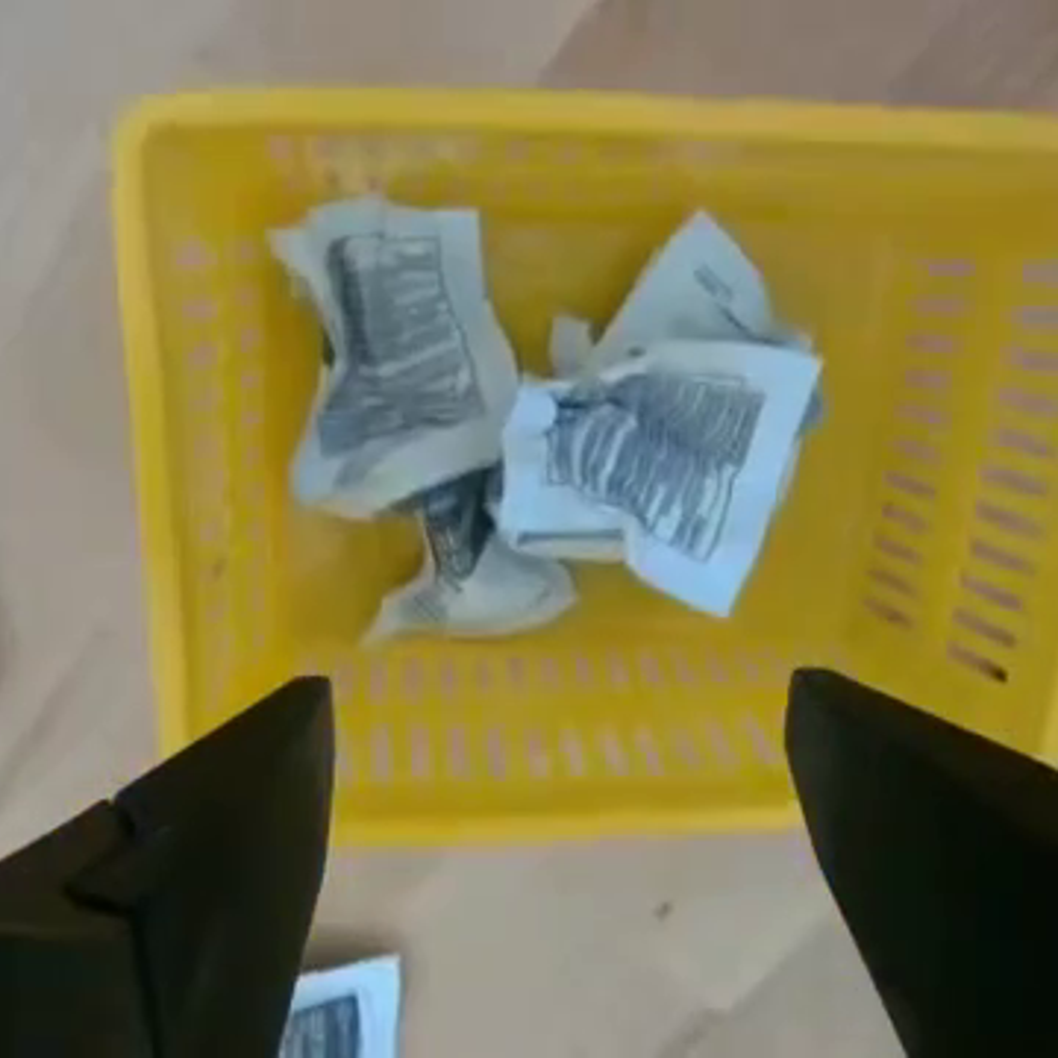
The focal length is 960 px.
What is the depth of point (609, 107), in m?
0.122
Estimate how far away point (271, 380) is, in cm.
17.8
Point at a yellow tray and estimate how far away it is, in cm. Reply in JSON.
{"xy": [1044, 386], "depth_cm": 15.8}
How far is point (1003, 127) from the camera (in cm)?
12.9
